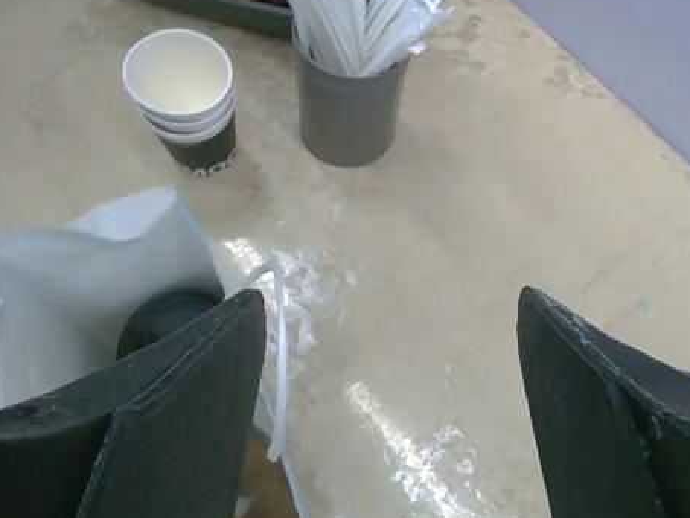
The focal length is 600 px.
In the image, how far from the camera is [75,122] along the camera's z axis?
65.3 centimetres

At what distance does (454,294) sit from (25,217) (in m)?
0.432

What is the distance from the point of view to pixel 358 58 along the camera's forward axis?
1.729ft

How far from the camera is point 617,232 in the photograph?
0.624 meters

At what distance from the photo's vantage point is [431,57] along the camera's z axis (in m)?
0.695

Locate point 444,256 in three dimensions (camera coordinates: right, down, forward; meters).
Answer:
(0.102, -0.003, 0.610)

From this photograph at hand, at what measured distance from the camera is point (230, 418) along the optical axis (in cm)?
12.1

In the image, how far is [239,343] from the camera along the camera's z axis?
0.416 ft

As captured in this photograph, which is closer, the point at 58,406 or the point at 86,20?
the point at 58,406

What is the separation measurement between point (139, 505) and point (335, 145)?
547 mm

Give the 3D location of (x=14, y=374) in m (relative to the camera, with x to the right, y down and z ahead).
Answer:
(-0.167, 0.058, 0.319)

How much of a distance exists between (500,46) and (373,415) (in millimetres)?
457

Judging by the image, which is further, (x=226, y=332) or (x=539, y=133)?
(x=539, y=133)

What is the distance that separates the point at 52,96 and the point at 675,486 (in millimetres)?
722

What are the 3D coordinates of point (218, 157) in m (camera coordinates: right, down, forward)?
(-0.122, -0.099, 0.590)

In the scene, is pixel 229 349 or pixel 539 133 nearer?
pixel 229 349

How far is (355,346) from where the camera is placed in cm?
57.7

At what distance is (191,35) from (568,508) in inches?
19.99

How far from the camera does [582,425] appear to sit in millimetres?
97

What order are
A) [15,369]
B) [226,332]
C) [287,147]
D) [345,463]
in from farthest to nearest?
[287,147]
[345,463]
[15,369]
[226,332]

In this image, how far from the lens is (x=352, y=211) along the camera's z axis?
625 millimetres

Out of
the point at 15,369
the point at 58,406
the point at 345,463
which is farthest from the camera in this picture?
the point at 345,463

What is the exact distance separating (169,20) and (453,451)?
56.6cm
